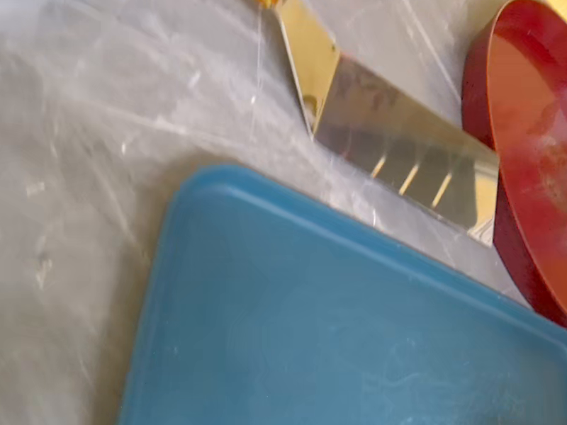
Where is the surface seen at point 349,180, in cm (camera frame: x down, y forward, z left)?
(-1.7, 28.6, -3.9)

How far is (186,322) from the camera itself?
195 millimetres

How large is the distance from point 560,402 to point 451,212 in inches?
7.13

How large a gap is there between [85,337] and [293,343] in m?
0.097

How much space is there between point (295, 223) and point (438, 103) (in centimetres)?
18.4

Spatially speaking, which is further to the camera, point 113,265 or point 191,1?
point 191,1

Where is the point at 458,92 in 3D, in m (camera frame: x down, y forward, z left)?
(-0.088, 0.392, -0.139)

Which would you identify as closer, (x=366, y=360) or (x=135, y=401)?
(x=135, y=401)

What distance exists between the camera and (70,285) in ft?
0.571

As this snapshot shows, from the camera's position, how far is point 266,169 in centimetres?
24.8

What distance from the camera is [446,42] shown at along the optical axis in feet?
1.312

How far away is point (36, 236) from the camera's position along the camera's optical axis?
0.565 feet

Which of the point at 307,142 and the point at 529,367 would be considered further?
the point at 529,367

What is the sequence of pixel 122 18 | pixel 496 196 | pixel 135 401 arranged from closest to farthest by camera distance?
1. pixel 135 401
2. pixel 122 18
3. pixel 496 196

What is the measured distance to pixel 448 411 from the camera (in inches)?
10.95

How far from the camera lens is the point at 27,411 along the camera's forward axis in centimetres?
15.4

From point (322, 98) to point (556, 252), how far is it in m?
0.277

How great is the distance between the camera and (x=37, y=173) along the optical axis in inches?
7.04

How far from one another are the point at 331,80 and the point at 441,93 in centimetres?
12.4

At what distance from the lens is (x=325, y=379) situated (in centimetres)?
23.1

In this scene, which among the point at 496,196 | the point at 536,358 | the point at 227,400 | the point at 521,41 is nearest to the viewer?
the point at 227,400

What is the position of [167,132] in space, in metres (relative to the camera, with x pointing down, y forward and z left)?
(-0.033, 0.219, 0.053)

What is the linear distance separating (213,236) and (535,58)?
1.399ft
